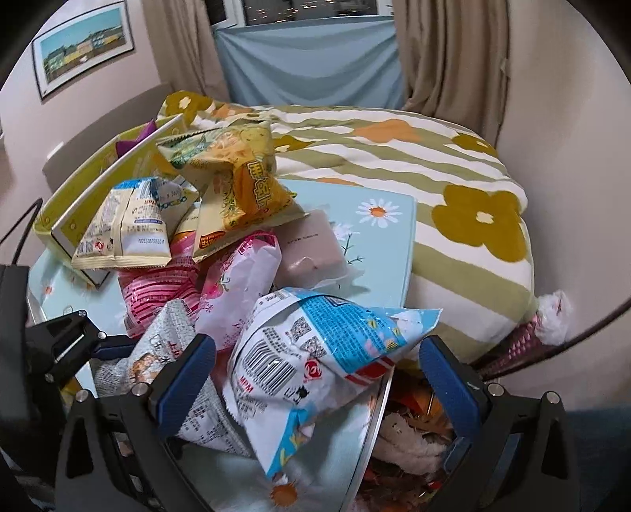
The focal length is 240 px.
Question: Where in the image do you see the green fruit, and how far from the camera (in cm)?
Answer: not in the image

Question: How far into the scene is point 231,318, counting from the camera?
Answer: 15.5 centimetres

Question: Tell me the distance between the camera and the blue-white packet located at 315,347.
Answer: 11.0 centimetres

